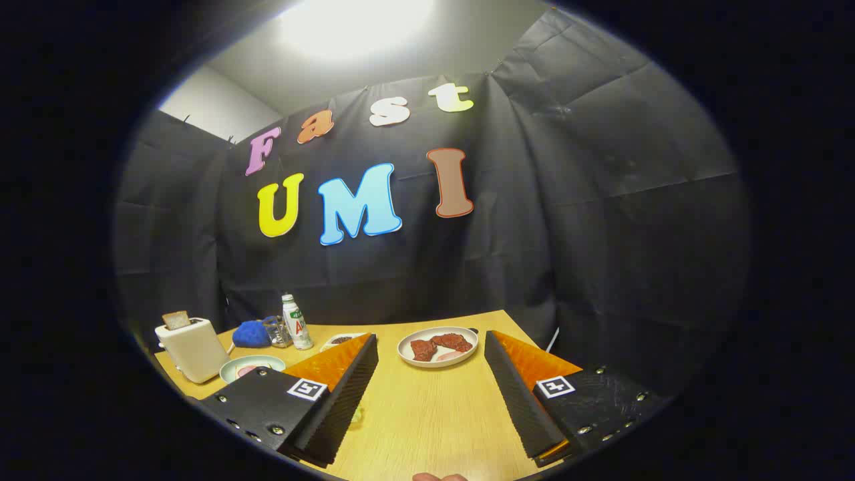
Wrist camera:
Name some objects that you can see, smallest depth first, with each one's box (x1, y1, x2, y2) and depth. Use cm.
red meat slice: [411, 340, 437, 361], 48.6 cm
white plate: [397, 327, 478, 368], 50.1 cm
red meat slice: [431, 333, 472, 352], 51.2 cm
clear glass jar: [262, 315, 291, 348], 52.7 cm
white bottle: [282, 293, 313, 350], 52.8 cm
brown letter: [427, 148, 474, 218], 79.4 cm
blue letter: [318, 163, 402, 245], 79.9 cm
yellow letter: [428, 83, 474, 112], 80.8 cm
yellow letter: [257, 173, 304, 238], 83.4 cm

